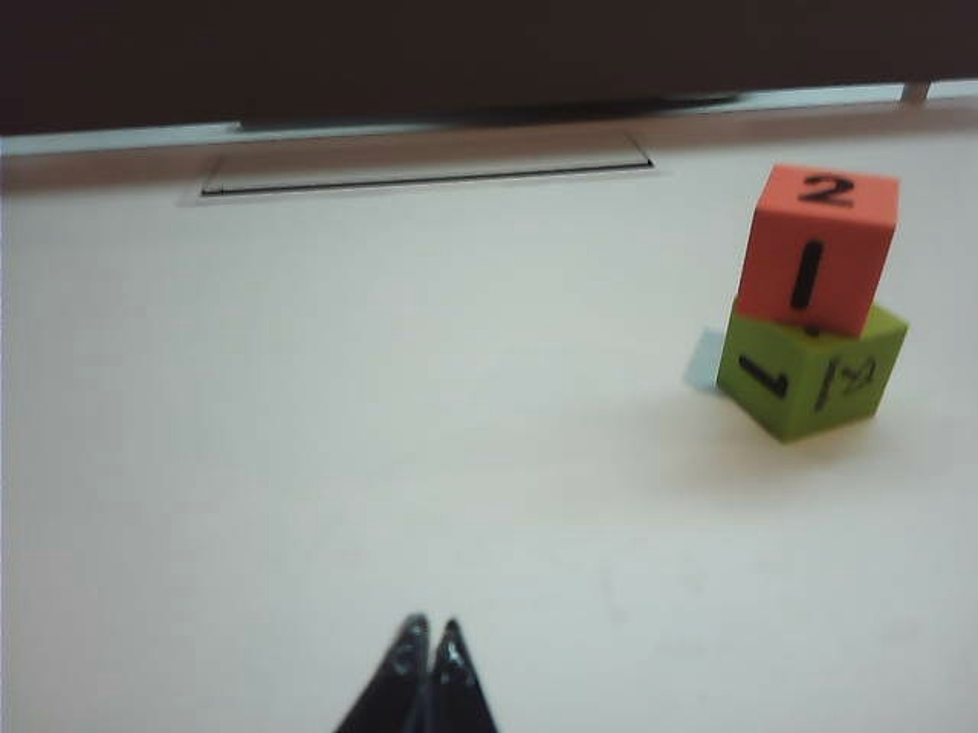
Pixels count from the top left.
Measured at the fingertips, my distance to the orange block located at [822, 225] is 24 centimetres.
In the pointing direction, the distance still to close between the jaws and the green block located at [806, 382] is 19 centimetres.
The side-to-side move that centers the gripper on the green block located at [806, 382] is 13 centimetres to the right.
